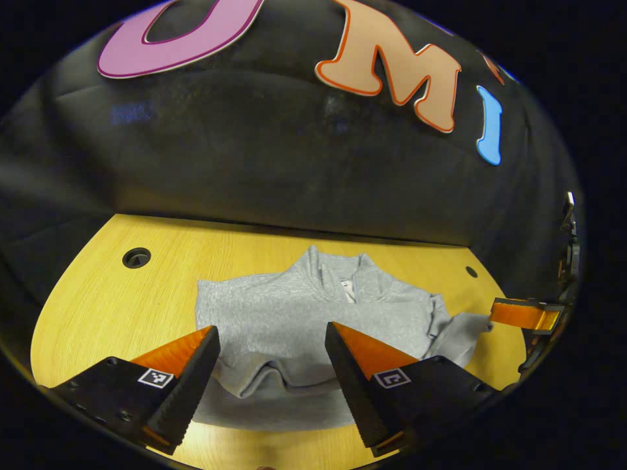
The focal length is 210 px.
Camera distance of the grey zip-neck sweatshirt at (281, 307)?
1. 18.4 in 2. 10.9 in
2. 10.9 in
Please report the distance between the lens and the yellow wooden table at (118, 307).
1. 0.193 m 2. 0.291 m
1. 0.193 m
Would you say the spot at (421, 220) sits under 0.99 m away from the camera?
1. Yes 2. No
1. Yes
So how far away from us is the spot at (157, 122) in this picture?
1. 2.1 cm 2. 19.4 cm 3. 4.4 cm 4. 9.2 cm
2. 19.4 cm
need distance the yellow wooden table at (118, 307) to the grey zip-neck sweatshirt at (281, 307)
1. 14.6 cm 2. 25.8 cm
2. 25.8 cm
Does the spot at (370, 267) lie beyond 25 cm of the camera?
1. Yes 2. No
1. Yes
